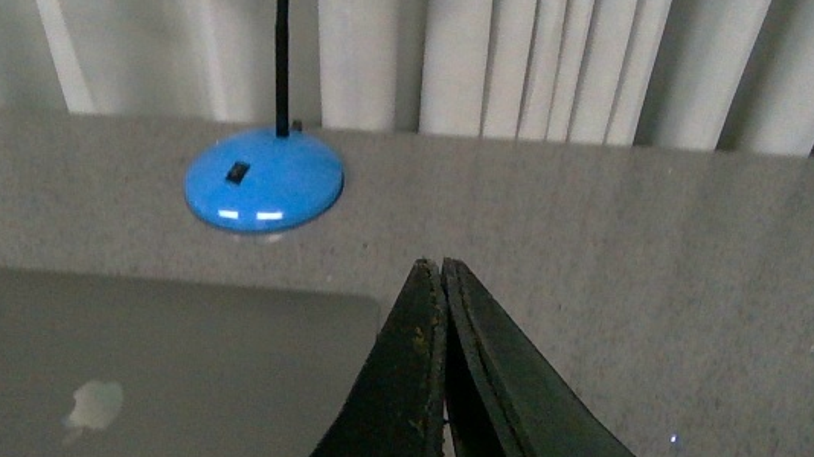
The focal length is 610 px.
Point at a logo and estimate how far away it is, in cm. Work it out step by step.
Location: (99, 401)
Endpoints: (92, 380), (92, 430)
Span in pixels = 430 - 380 = 50 px
Actual span: about 3.1 cm
Distance = focal length * actual span / span in pixels = 610 * 3.1 / 50 = 37.8 cm
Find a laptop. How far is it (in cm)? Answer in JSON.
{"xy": [38, 384], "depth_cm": 36.6}
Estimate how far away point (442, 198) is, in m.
0.538
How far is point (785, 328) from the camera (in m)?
0.418
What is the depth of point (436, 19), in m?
0.565
